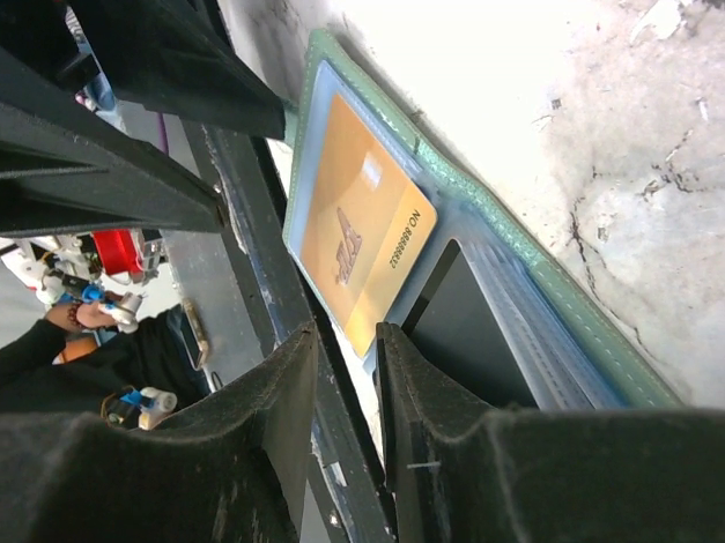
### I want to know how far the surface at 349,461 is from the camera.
26.7 centimeters

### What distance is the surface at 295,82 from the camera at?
18.0 centimeters

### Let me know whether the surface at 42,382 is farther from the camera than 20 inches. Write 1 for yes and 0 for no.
1

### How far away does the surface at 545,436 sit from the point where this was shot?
3.2 centimeters

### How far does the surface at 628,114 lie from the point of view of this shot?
7.8 centimeters

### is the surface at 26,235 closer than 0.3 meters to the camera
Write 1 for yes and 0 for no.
1

